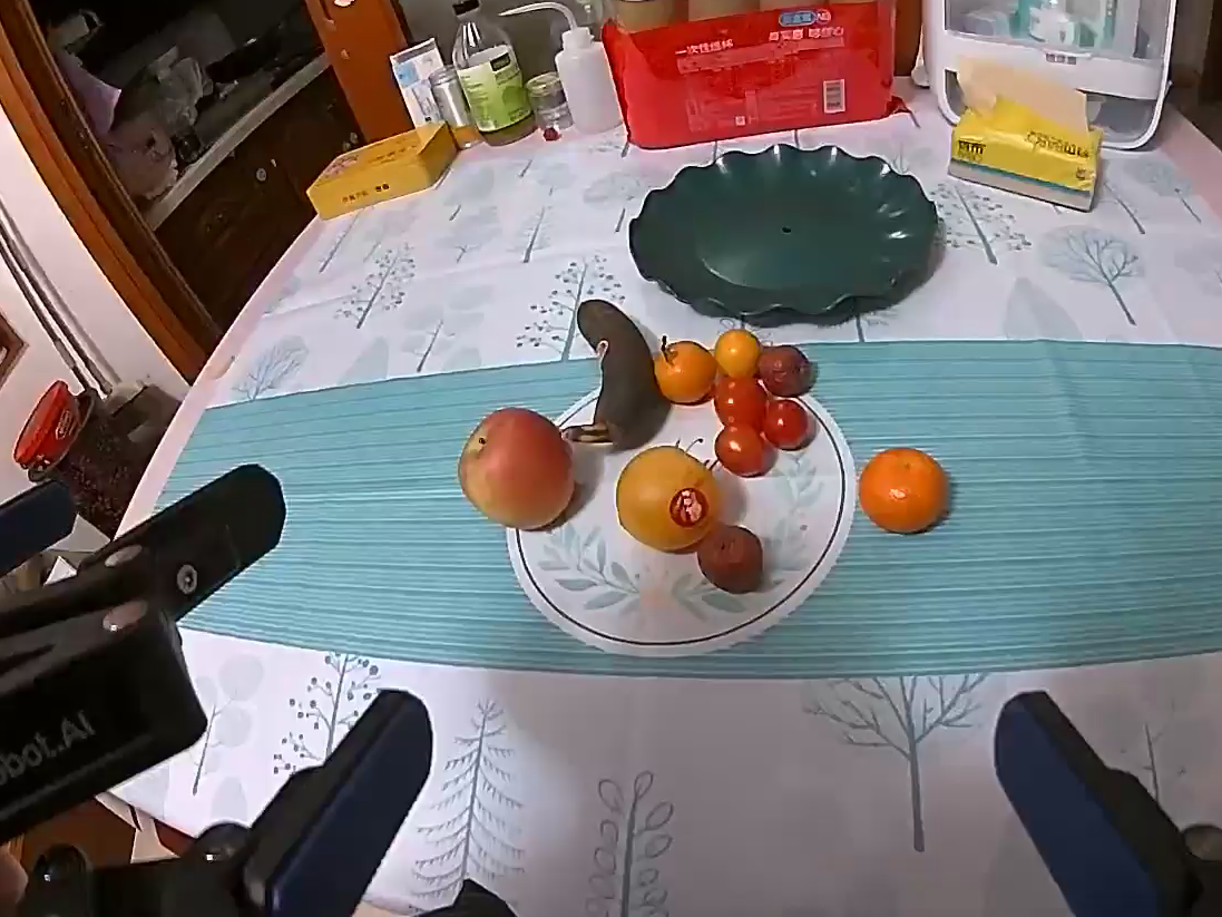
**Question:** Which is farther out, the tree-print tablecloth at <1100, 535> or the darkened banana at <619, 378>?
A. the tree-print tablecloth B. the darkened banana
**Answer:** B.

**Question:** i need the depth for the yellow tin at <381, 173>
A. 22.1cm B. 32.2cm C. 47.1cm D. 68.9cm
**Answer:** D.

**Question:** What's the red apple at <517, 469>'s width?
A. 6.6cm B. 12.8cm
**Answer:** A.

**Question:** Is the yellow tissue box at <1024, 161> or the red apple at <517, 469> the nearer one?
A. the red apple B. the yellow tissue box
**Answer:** A.

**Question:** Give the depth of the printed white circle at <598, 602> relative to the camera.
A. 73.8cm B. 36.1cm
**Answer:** B.

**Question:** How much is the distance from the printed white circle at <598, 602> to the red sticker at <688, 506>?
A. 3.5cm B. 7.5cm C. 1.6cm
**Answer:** B.

